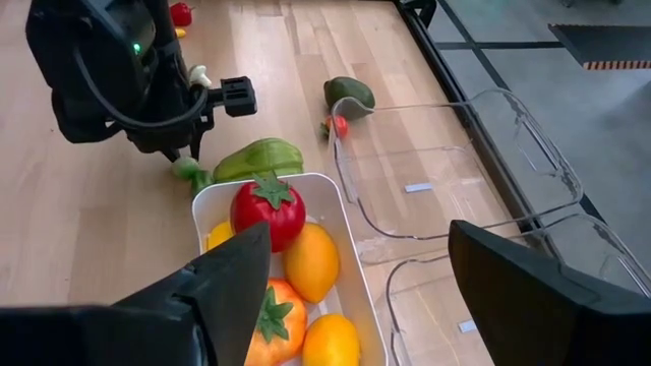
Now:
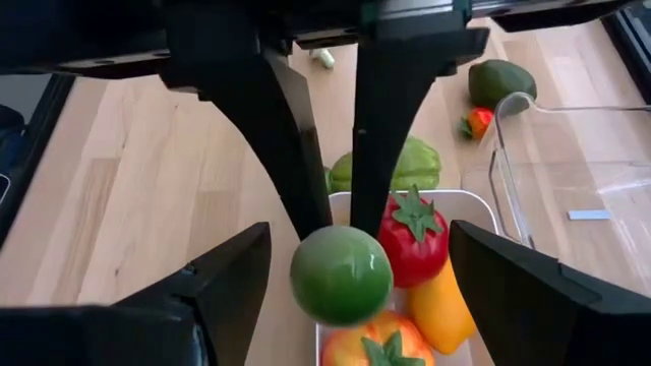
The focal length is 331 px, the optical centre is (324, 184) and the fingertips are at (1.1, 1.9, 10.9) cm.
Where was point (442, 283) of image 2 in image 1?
[303, 242]
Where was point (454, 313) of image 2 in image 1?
[316, 266]
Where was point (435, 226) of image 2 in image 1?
[290, 197]
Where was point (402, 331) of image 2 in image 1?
[274, 286]
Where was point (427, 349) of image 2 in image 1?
[298, 299]
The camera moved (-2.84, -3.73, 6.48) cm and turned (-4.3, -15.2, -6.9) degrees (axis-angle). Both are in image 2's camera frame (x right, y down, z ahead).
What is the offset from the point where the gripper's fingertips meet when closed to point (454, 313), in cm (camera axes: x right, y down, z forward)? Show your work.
In image 1: (316, 266)
Lens distortion: small
Corrected for the turn = (316, 266) rotated by (4.3, 15.2, 6.9) degrees = (396, 246)
Disparity in y = 246 - 313 = -67 px
Pixels from centre = 246 - 184 = 62 px
Depth = (focal length · move down - pixels from centre · move ahead) / disparity = (331 · (-3.73) - 62 · 6.48) / (-67) = (-1234.63 - 401.76) / (-67) = -1636.39 / (-67) = 24.4 cm
Right of the camera = (x - centre x) · depth / focal length = (454 - 324) · 24.4 / 331 = 9.6 cm
Down from the camera = (y - centre y) · depth / focal length = (313 - 184) · 24.4 / 331 = 9.5 cm
From the fingertips = (right, down, depth) - fingertips = (9.6, 9.5, 24.4) - (1.1, 1.9, 10.9) = (8.5, 7.6, 13.5) cm
Is that point where the fingertips would close? no
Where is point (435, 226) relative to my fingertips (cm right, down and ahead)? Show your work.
In image 1: (290, 197)
Lens distortion: small
Corrected for the turn = (290, 197) rotated by (4.3, 15.2, 6.9) degrees = (378, 173)
Disparity in x = 378 - 435 = -57 px
Pixels from centre = 378 - 324 = 54 px
Depth = (focal length · move right - pixels from centre · move ahead) / disparity = (331 · (-2.84) - 54 · 6.48) / (-57) = (-940.04 - 349.92) / (-57) = -1289.96 / (-57) = 22.6 cm
Right of the camera = (x - centre x) · depth / focal length = (435 - 324) · 22.6 / 331 = 7.6 cm
Down from the camera = (y - centre y) · depth / focal length = (226 - 184) · 22.6 / 331 = 2.9 cm
From the fingertips = (right, down, depth) - fingertips = (7.6, 2.9, 22.6) - (1.1, 1.9, 10.9) = (6.5, 1.0, 11.7) cm
Is that point where the fingertips would close? no
